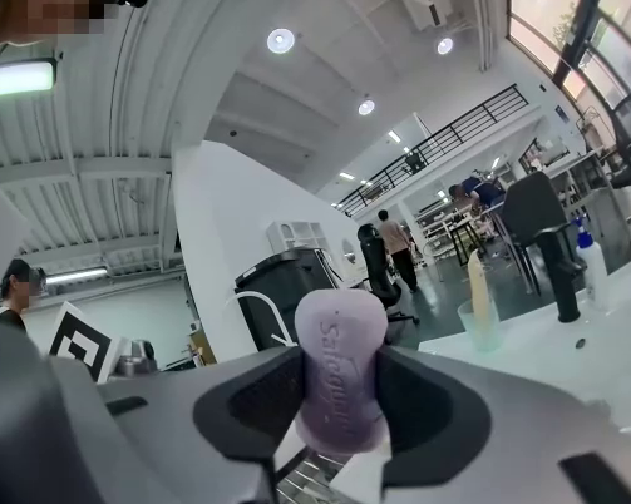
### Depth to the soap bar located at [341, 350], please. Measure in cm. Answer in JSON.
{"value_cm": 9.3}

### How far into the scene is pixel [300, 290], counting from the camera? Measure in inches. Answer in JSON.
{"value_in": 41.5}

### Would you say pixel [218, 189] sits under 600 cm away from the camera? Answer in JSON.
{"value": true}

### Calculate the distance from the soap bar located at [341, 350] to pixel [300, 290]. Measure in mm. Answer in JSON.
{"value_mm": 980}

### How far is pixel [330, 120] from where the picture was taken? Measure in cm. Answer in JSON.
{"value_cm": 505.6}

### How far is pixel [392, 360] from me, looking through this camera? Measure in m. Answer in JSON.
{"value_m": 0.083}

